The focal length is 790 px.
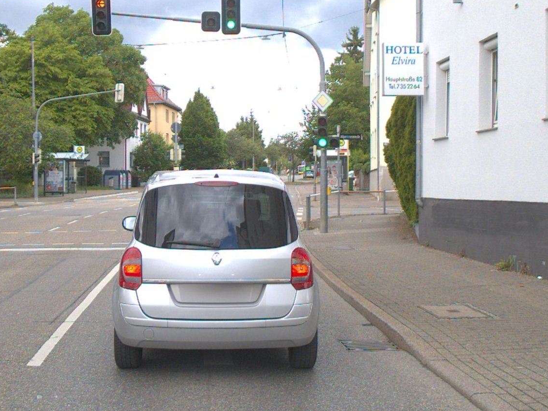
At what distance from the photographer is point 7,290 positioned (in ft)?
35.0

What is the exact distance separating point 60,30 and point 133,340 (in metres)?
64.9

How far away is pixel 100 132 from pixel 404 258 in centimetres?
5288

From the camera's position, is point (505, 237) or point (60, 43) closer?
point (505, 237)

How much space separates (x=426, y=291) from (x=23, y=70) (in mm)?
57954

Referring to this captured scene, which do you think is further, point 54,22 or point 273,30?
point 54,22

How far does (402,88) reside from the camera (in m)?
15.7

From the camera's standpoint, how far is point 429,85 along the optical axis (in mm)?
15822

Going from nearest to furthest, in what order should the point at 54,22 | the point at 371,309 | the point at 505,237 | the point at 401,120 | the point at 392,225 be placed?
the point at 371,309, the point at 505,237, the point at 401,120, the point at 392,225, the point at 54,22

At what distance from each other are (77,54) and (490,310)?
5727cm

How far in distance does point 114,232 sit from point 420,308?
13.8m

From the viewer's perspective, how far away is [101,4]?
20344 mm

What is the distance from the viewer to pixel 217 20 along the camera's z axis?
20.6 metres

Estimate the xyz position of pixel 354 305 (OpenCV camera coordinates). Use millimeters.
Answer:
(949, 1135, 9486)

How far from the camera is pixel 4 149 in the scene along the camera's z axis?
47.4 m

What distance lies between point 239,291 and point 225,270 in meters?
0.20

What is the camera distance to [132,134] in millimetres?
73501

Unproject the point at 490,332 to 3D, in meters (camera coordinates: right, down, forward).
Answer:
(2.01, 1.13, 7.51)

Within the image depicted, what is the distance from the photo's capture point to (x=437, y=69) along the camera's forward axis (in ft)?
50.9

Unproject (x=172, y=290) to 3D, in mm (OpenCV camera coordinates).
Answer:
(-754, 597, 5817)

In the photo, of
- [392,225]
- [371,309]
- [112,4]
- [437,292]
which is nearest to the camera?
[371,309]

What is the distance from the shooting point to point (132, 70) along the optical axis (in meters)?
67.7

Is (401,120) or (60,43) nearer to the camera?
(401,120)
